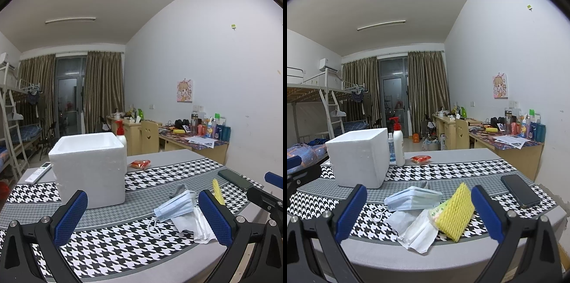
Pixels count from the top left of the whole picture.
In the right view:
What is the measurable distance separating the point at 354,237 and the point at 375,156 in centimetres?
23.1

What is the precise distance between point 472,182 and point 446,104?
3730mm

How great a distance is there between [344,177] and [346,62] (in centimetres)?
461.3

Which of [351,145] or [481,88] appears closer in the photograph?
[351,145]

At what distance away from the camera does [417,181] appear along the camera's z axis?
421 mm

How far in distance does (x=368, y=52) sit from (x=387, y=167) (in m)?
4.40

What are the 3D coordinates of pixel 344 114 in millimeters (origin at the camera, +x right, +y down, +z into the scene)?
(-1356, -453, 1844)

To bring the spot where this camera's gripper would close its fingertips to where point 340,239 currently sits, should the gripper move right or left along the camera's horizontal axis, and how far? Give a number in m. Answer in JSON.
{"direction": "left", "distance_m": 0.044}

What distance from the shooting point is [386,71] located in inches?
143.45

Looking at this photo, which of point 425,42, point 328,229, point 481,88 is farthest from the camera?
point 425,42

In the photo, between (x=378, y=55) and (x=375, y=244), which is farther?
(x=378, y=55)

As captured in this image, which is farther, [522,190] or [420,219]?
[522,190]

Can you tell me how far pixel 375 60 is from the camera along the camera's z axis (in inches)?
130.97

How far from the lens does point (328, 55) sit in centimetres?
241.8

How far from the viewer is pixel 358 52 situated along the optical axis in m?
3.19

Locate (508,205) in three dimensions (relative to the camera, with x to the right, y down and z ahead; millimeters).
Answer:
(214, 163, 277)

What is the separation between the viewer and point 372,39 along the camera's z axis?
2.70m

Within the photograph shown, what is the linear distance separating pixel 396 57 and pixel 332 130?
10.265 feet

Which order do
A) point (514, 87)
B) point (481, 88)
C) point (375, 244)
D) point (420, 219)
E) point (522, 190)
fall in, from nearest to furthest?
point (375, 244), point (420, 219), point (522, 190), point (514, 87), point (481, 88)

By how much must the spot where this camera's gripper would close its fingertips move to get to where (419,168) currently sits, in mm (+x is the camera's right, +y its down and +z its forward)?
(-24, 64, 385)

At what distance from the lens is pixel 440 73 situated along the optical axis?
366.2cm

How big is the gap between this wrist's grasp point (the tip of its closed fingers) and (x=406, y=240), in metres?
0.15

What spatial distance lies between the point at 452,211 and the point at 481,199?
0.16m

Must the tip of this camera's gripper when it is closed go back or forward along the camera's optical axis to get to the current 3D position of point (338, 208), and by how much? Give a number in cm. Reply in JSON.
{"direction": "back", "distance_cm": 6.1}

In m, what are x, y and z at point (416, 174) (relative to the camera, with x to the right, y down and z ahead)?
(-0.041, 0.119, 0.470)

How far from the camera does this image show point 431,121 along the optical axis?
348.9cm

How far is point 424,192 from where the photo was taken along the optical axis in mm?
277
